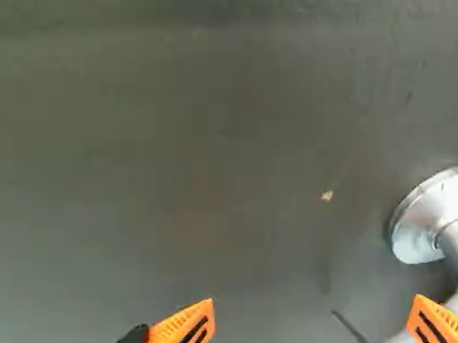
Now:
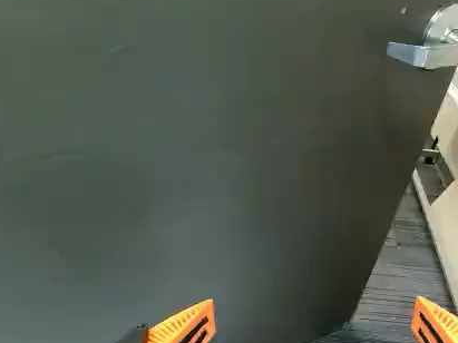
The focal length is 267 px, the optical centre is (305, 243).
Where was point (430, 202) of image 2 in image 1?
hidden
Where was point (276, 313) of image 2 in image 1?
hidden
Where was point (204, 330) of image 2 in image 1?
on the gripper
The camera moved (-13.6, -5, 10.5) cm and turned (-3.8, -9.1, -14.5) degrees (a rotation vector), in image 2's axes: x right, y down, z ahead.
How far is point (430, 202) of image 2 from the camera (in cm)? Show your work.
Match in image 1: hidden, so can't triangulate
Estimated depth ~ 172.8 cm
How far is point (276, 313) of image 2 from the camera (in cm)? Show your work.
Match in image 1: hidden, so can't triangulate
Estimated depth ~ 74.8 cm
